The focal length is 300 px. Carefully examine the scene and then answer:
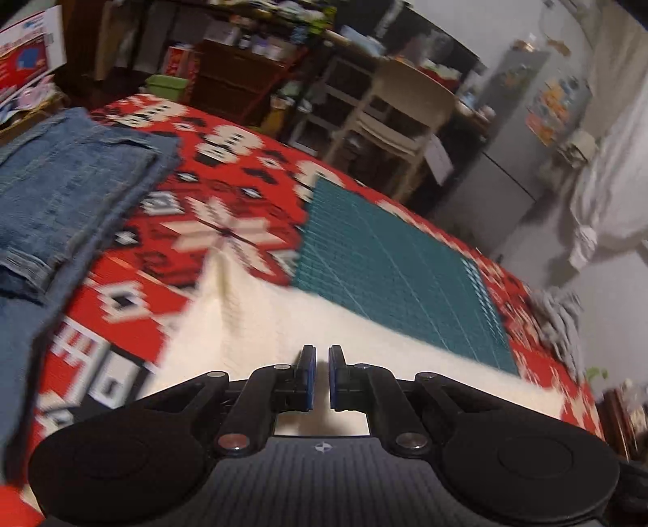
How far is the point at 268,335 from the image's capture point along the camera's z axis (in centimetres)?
16.8

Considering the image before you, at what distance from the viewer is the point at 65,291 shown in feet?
0.393

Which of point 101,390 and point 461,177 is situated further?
point 461,177

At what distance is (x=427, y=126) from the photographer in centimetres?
105.2

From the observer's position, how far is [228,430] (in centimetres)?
6.2

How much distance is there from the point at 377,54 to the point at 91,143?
140.6 cm

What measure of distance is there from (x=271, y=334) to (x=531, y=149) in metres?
1.757

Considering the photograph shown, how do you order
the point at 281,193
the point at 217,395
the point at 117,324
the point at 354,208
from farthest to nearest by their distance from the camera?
the point at 354,208 > the point at 281,193 > the point at 117,324 > the point at 217,395

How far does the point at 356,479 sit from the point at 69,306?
0.586 feet

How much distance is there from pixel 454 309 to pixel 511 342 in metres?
0.122

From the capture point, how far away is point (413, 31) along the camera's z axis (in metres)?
1.159

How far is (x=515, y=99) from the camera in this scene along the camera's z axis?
114.4 centimetres

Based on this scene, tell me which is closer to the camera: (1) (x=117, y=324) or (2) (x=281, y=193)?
(1) (x=117, y=324)

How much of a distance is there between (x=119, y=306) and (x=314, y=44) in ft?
5.183

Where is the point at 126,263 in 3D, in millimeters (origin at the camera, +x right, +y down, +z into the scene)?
(-133, -13, 171)

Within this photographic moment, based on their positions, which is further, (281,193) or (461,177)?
(461,177)

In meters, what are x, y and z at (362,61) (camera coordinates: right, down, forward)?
(0.186, -1.073, 1.169)

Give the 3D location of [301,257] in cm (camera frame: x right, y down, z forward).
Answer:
(-1.9, -2.2, 26.0)

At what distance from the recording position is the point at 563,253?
1247 mm

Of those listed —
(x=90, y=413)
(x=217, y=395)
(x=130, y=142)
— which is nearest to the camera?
(x=217, y=395)

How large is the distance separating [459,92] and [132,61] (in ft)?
6.842

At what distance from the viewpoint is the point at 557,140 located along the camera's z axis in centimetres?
115.8

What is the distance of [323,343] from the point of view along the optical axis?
0.185 m
